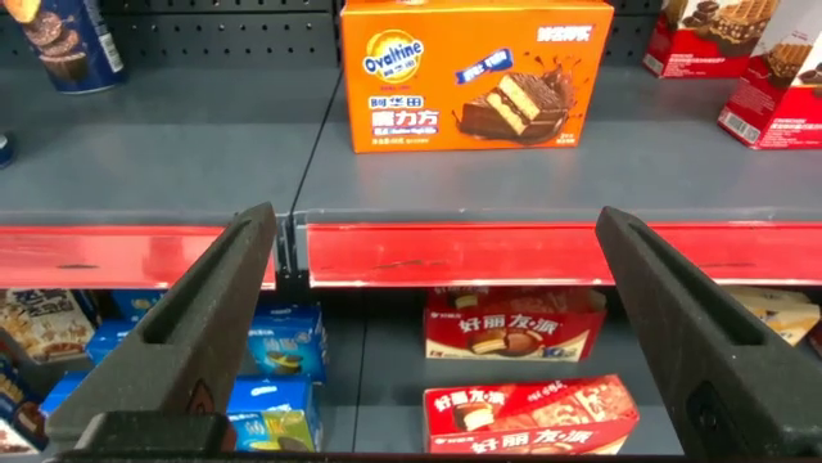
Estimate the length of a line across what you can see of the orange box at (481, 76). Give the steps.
True size ≈ 18.8 cm
Opposite edges: (346, 76), (595, 76)
Size in pixels = 595 − 346 = 249 px
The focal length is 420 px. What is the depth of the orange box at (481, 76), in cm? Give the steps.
Depth = focal length × true size ÷ size in pixels = 420 × 18.8 ÷ 249 = 31.7 cm
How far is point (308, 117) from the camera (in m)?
0.388
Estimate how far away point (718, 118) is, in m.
0.373
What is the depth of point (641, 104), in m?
0.424
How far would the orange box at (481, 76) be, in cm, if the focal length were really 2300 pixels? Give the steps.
Depth = focal length × true size ÷ size in pixels = 2300 × 18.8 ÷ 249 = 173.7 cm
